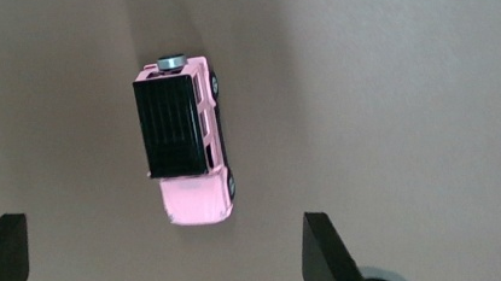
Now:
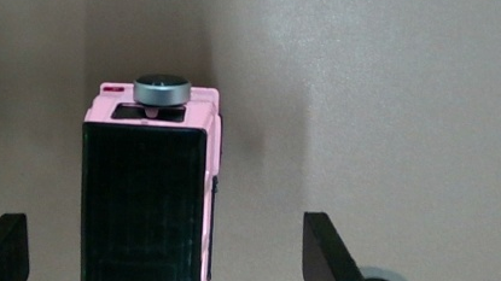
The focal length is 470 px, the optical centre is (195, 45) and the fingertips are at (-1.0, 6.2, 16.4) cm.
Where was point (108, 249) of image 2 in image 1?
[156, 143]
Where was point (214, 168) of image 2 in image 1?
[208, 97]
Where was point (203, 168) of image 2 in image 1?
[194, 94]
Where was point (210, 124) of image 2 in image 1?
[196, 73]
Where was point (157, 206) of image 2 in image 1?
[175, 117]
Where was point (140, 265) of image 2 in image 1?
[173, 149]
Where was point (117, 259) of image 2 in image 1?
[162, 148]
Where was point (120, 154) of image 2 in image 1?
[151, 95]
